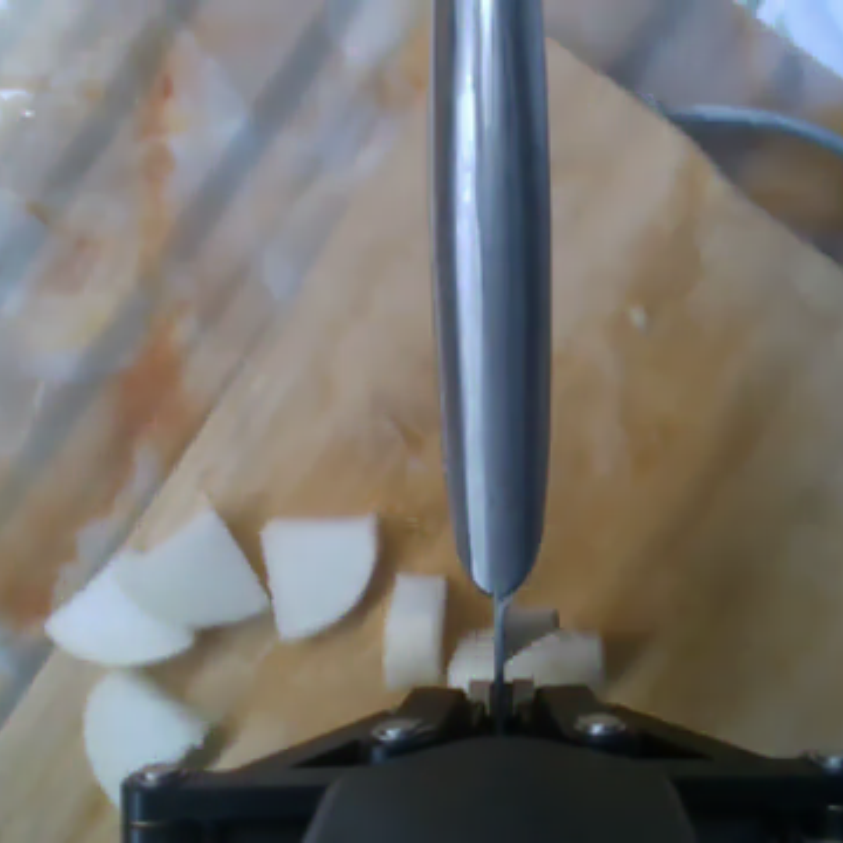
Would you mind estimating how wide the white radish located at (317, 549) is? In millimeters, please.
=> It's about 32 mm across.
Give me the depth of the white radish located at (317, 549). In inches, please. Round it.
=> 13 in from the camera.
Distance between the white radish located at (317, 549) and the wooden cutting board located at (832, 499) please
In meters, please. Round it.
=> About 0.16 m, straight-line.
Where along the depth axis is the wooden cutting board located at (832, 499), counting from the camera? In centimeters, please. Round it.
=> Roughly 32 cm.
